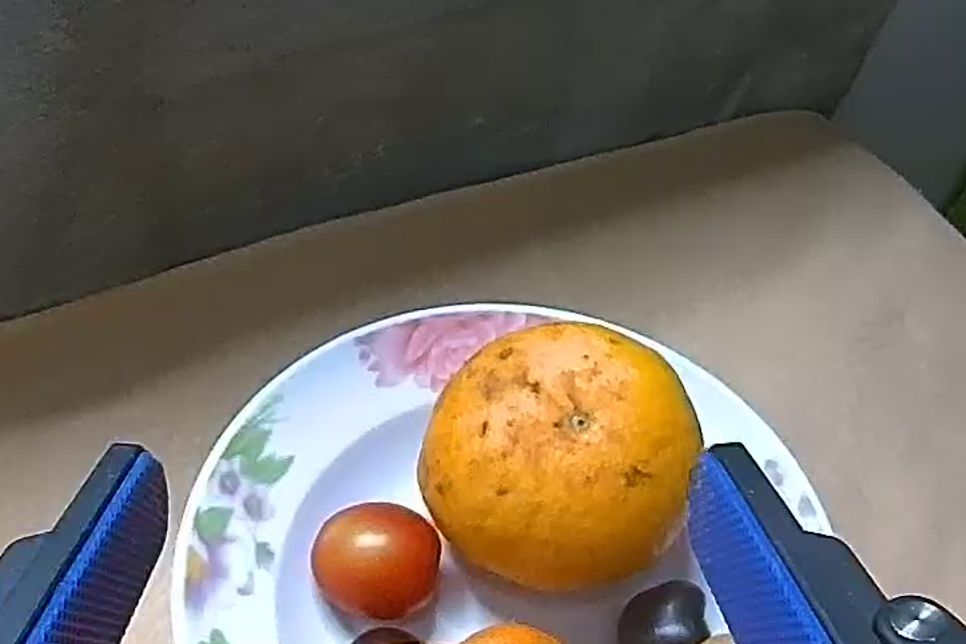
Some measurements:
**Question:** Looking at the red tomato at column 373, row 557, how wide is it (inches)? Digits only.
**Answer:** 1.3

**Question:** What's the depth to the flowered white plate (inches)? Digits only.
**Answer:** 8.9

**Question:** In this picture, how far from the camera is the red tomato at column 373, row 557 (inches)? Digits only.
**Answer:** 7.7

